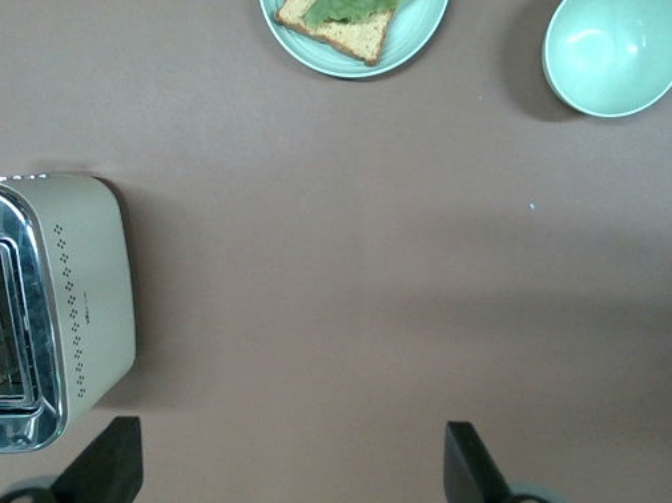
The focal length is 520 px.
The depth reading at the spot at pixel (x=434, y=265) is 59.8 cm.
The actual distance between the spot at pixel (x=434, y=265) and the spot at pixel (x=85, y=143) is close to 42.6 cm.
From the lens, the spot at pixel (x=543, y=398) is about 62.1 cm away.
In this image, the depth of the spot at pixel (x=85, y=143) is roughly 58.7 cm.
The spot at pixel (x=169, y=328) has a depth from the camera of 62.3 cm.
